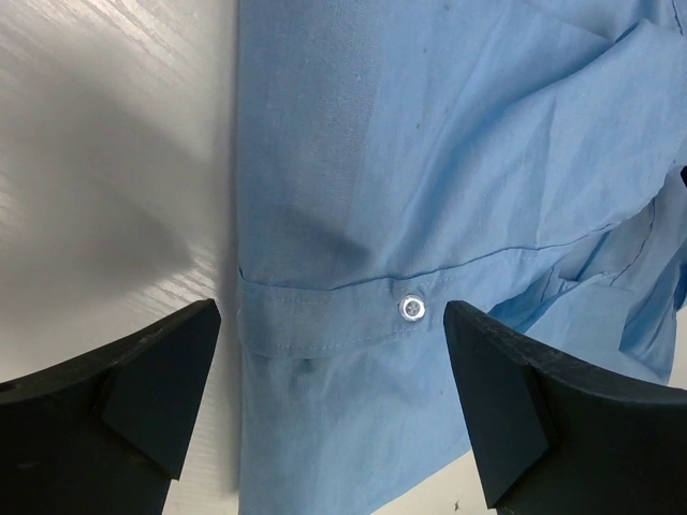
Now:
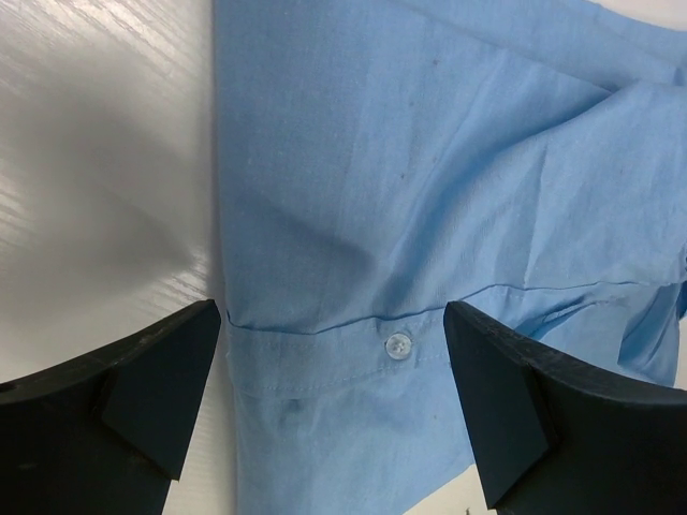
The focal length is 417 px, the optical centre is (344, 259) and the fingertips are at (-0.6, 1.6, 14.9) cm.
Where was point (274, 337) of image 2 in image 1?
[288, 293]
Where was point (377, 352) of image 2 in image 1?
[390, 314]
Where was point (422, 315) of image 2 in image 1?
[434, 275]
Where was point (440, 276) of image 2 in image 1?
[453, 235]
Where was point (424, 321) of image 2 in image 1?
[436, 280]
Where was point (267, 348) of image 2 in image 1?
[281, 304]
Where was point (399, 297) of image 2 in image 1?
[413, 256]
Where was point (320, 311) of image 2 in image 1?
[336, 267]
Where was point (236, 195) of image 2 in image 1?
[255, 142]
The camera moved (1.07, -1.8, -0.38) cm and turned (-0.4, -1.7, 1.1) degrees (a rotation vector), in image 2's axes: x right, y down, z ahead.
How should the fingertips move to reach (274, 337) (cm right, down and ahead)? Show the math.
Match in image 1: (288, 293)
Lens distortion: small
Without the rotation = (288, 293) rotated by (0.4, 1.7, -1.1) degrees = (301, 291)
Shift in y = 291 - 337 = -46 px
Pixels from centre = 291 - 259 = 32 px
Depth = (focal length · move down - pixels from centre · move ahead) / shift = (417 · (-1.8) - 32 · (-0.38)) / (-46) = (-750.6 - (-12.16)) / (-46) = -738.44 / (-46) = 16.1 cm
Right of the camera = (x - centre x) · depth / focal length = (274 - 344) · 16.1 / 417 = -2.7 cm
Down from the camera = (y - centre y) · depth / focal length = (337 - 259) · 16.1 / 417 = 3.0 cm
Offset = (right, down, depth) - fingertips = (-2.7, 3.0, 16.1) - (-0.6, 1.6, 14.9) = (-2.1, 1.4, 1.2) cm
Between the fingers? maybe
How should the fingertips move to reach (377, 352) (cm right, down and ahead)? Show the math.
Match in image 1: (390, 314)
Lens distortion: small
Without the rotation = (390, 314) rotated by (0.4, 1.7, -1.1) degrees = (404, 310)
Shift in y = 310 - 352 = -42 px
Pixels from centre = 310 - 259 = 51 px
Depth = (focal length · move down - pixels from centre · move ahead) / shift = (417 · (-1.8) - 51 · (-0.38)) / (-42) = (-750.6 - (-19.38)) / (-42) = -731.22 / (-42) = 17.4 cm
Right of the camera = (x - centre x) · depth / focal length = (377 - 344) · 17.4 / 417 = 1.4 cm
Down from the camera = (y - centre y) · depth / focal length = (352 - 259) · 17.4 / 417 = 3.9 cm
Offset = (right, down, depth) - fingertips = (1.4, 3.9, 17.4) - (-0.6, 1.6, 14.9) = (2.0, 2.3, 2.5) cm
Between the fingers? no
